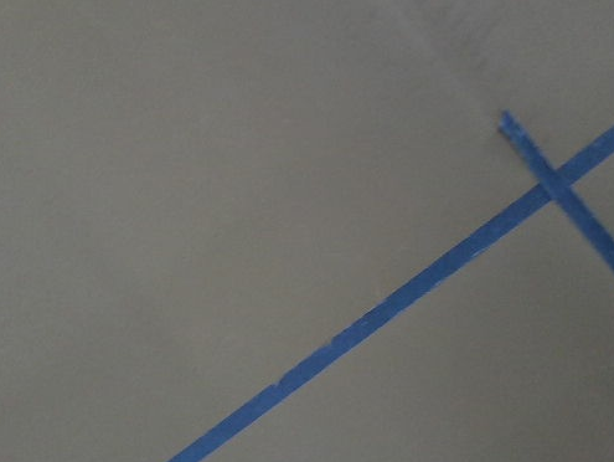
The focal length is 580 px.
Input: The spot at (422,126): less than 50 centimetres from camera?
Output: Yes
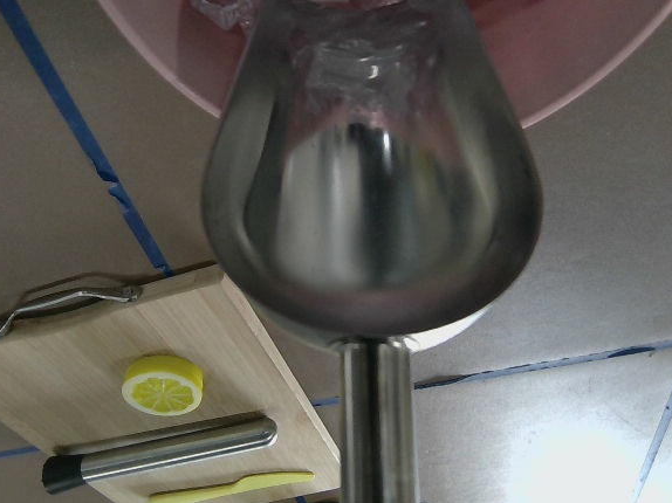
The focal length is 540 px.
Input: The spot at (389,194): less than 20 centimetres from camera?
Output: Yes
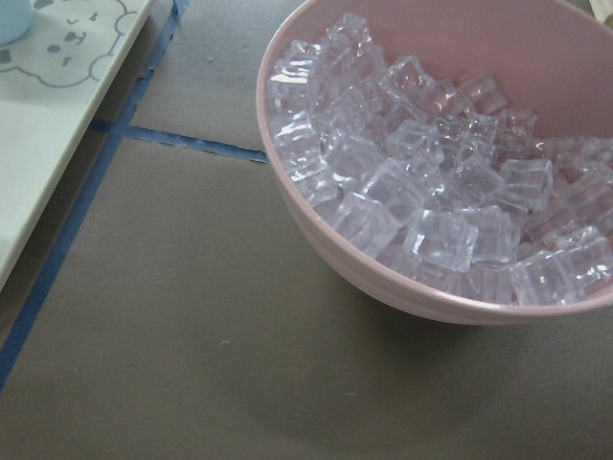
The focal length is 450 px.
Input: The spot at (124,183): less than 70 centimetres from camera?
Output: Yes
